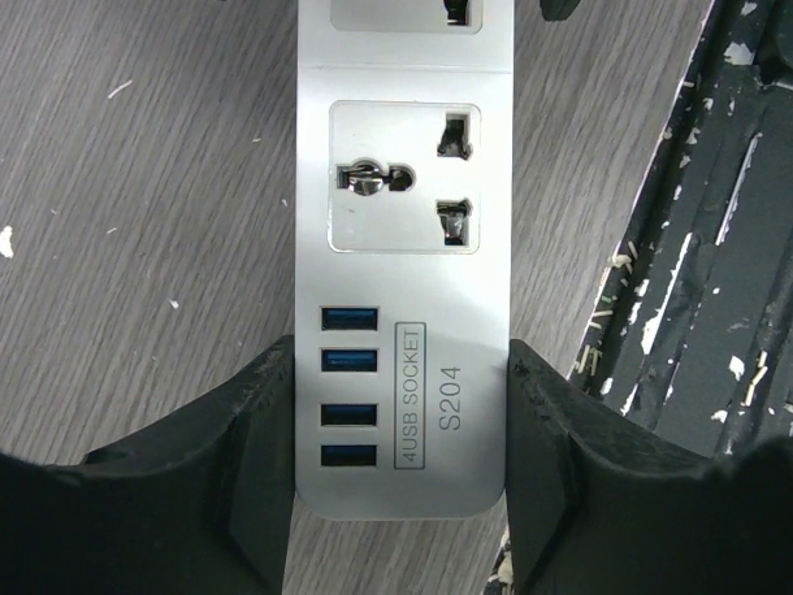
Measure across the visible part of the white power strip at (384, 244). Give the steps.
Real size ≈ 4.7 cm
Edge pixels: (296, 244), (509, 246)
Apparent size = √((509 − 296)² + (246 − 244)²) = 213 px
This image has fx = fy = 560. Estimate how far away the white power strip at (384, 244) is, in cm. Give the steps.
Depth = focal length × real size ÷ apparent size = 560 × 4.7 ÷ 213 = 12.4 cm
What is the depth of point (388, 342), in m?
0.125
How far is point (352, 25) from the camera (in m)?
0.121
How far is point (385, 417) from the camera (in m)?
0.125
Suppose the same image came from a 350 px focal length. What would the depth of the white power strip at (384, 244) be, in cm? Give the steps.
Depth = focal length × real size ÷ apparent size = 350 × 4.7 ÷ 213 = 7.7 cm
